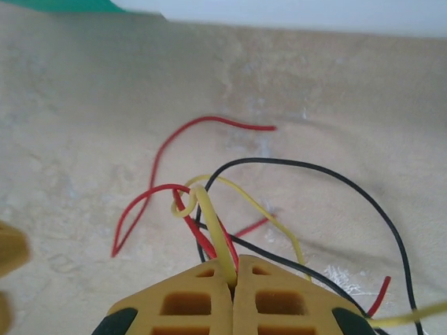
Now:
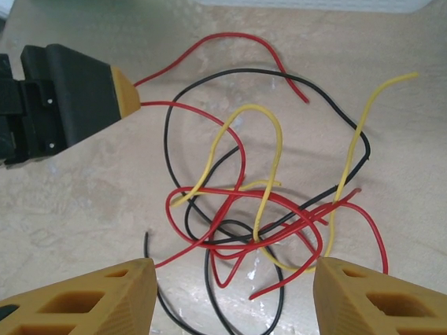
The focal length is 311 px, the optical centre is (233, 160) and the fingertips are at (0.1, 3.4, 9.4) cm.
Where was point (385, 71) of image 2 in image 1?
[435, 104]
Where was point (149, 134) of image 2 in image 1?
[169, 162]
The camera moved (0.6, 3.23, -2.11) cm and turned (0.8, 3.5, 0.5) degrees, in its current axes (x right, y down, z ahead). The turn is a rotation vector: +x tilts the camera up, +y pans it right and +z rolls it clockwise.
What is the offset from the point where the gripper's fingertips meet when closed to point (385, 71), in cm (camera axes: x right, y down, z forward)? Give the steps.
Same point in image 1: (435, 104)
Lens distortion: small
With the camera's turn undone = (435, 104) rotated by (-0.8, -3.5, -0.5) degrees = (408, 109)
Shift in y = 109 - 71 = 38 px
Pixels from centre = 109 - 160 = -51 px
Depth = (focal length * move down - pixels from centre * move ahead) / shift = (311 * 3.23 - (-51) * (-2.11)) / 38 = (1004.53 - 107.61) / 38 = 896.92 / 38 = 23.6 cm
Right of the camera ≈ 11.6 cm
Down from the camera ≈ -6.9 cm
Offset = (right, down, depth) - fingertips = (11.6, -6.9, 23.6) - (0.1, 3.4, 9.4) = (11.5, -10.3, 14.2) cm
Between the fingers? no
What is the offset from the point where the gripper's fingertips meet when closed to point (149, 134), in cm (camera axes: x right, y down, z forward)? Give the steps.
Same point in image 1: (169, 162)
Lens distortion: small
With the camera's turn undone = (169, 162) rotated by (-0.8, -3.5, -0.5) degrees = (149, 167)
Shift in y = 167 - 134 = 33 px
Pixels from centre = 167 - 160 = 7 px
Depth = (focal length * move down - pixels from centre * move ahead) / shift = (311 * 3.23 - 7 * (-2.11)) / 33 = (1004.53 - (-14.77)) / 33 = 1019.3 / 33 = 30.9 cm
Right of the camera = (x - centre x) * depth / focal length = (149 - 233) * 30.9 / 311 = -8.3 cm
Down from the camera = (y - centre y) * depth / focal length = (134 - 160) * 30.9 / 311 = -2.6 cm
Offset = (right, down, depth) - fingertips = (-8.3, -2.6, 30.9) - (0.1, 3.4, 9.4) = (-8.4, -6.0, 21.5) cm
Between the fingers? no
